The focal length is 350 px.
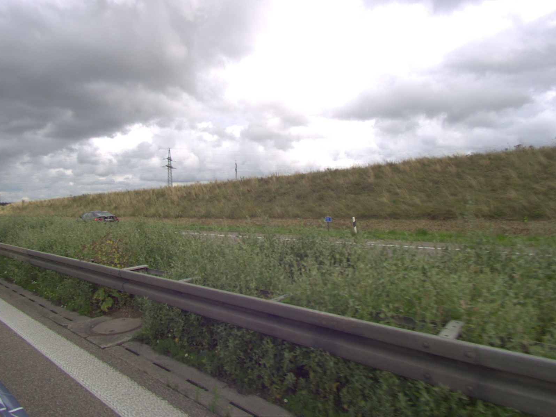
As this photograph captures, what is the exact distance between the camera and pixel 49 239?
7847 millimetres

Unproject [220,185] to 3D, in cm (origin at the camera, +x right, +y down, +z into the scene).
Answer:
(-681, -263, 4042)

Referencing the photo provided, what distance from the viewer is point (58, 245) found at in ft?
23.3

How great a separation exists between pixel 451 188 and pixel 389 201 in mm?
3786

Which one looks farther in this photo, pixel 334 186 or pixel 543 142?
pixel 334 186

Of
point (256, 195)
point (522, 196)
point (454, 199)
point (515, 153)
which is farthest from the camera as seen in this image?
point (256, 195)

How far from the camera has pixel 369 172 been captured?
2884cm

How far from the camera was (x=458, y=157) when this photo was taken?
25.0m

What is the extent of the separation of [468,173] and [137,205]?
40042 mm

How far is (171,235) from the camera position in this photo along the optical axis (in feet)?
22.8

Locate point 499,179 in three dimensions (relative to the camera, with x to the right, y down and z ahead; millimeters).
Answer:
(13252, -1703, 21377)

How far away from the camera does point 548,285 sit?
2459 mm

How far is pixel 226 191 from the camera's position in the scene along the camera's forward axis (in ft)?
124

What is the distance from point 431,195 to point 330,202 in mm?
7272

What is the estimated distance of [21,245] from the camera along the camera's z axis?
8070 millimetres

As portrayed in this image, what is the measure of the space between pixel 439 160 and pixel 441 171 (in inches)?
64.5

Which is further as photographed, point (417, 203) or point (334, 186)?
point (334, 186)

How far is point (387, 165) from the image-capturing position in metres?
28.4

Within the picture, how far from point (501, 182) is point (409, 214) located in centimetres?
533

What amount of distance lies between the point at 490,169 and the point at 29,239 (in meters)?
24.4

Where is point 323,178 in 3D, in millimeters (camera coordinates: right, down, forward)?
(3996, -2590, 31145)

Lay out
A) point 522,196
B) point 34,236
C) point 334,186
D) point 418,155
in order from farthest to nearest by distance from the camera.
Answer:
1. point 334,186
2. point 418,155
3. point 522,196
4. point 34,236

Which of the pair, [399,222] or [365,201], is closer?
[399,222]
